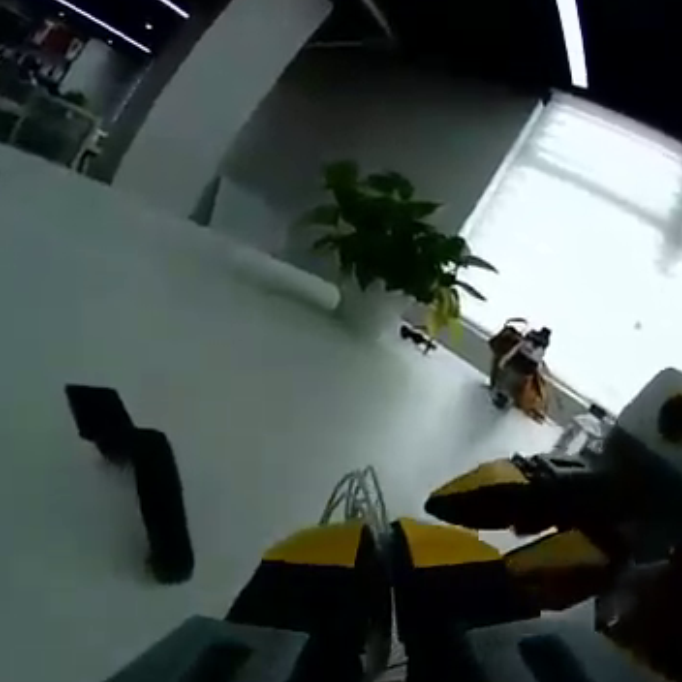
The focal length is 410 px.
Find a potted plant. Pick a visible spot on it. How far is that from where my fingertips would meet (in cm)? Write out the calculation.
Where the fingertips would meet: pixel (365, 491), depth ~ 12.4 cm
Potted plant: pixel (396, 260), depth ~ 82.1 cm
Ahead = object depth - fingertip depth = 82.1 - 12.4 = 69.7 cm
Right of the fingertips ~ 4.9 cm
Down from the fingertips ~ -19.8 cm
Distance = sqrt(ahead**2 + right**2 + down**2) = sqrt(69.7**2 + 4.9**2 + (-19.8)**2) = 72.6 cm
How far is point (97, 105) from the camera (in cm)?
364.9
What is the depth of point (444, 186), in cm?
249.8
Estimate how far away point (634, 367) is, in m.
1.87
